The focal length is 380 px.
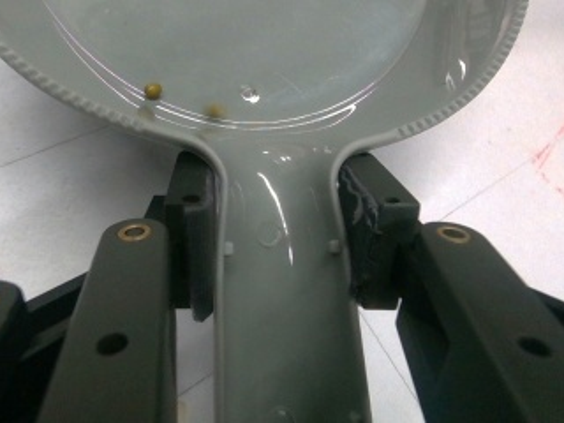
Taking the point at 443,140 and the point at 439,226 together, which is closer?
the point at 439,226

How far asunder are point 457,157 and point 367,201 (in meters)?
0.108

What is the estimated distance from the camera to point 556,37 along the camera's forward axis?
0.705 ft

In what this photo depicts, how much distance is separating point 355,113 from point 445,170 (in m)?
0.077

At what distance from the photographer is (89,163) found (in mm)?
124

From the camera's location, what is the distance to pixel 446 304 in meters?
0.064

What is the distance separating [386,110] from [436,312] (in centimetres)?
5.5

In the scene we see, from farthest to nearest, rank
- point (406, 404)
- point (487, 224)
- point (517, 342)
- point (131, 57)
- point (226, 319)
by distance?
1. point (487, 224)
2. point (406, 404)
3. point (131, 57)
4. point (226, 319)
5. point (517, 342)

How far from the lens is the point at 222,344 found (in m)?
0.075

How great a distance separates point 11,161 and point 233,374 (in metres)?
0.103

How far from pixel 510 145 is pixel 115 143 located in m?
0.167

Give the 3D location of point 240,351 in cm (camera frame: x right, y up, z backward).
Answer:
(-0.8, -2.8, -7.5)

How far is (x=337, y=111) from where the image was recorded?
10.6cm

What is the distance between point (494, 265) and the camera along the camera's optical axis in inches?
2.72

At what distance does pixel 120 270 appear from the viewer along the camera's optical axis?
0.199 ft

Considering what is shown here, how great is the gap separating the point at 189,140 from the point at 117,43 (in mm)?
40

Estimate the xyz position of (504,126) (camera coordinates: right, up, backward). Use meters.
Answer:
(0.100, 0.039, -0.182)

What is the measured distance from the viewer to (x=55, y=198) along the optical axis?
11.7cm

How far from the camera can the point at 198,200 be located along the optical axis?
7.4cm

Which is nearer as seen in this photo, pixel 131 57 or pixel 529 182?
pixel 131 57

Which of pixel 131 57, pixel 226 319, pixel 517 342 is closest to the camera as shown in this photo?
pixel 517 342

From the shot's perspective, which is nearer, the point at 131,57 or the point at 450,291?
the point at 450,291

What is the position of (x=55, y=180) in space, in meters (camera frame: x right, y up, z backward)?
(-0.075, 0.010, -0.119)
